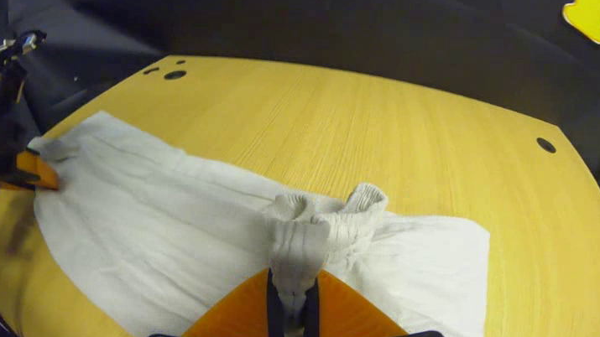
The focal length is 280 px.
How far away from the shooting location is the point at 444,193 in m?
0.304

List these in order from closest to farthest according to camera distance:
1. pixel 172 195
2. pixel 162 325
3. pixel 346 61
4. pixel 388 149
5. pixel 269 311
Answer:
pixel 269 311 → pixel 162 325 → pixel 172 195 → pixel 388 149 → pixel 346 61

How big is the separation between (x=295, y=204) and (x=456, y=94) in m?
0.542

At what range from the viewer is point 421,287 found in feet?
0.599

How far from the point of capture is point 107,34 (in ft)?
1.888

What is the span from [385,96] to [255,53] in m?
0.334

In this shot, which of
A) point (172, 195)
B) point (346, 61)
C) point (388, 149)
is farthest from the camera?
point (346, 61)

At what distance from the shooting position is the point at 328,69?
60.0 centimetres

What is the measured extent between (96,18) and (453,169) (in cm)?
101.7

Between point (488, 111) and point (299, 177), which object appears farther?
point (488, 111)

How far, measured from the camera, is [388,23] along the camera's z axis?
1.452 ft

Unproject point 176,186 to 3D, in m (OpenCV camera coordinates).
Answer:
(-0.136, 0.024, 0.274)

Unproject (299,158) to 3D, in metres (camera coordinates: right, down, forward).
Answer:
(-0.001, -0.016, 0.353)

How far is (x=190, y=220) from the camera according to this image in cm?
24.0

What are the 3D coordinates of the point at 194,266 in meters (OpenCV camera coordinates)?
(-0.088, 0.095, 0.202)

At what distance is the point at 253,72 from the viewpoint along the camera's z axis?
0.587 meters

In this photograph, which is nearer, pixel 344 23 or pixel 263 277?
pixel 263 277

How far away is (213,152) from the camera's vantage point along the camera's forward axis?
36.0 centimetres

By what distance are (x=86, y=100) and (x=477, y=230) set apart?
1.065 metres

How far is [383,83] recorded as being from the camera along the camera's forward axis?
54.9 centimetres

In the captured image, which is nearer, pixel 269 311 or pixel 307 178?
pixel 269 311

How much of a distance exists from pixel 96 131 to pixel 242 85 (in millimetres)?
314

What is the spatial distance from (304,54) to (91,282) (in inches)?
24.04
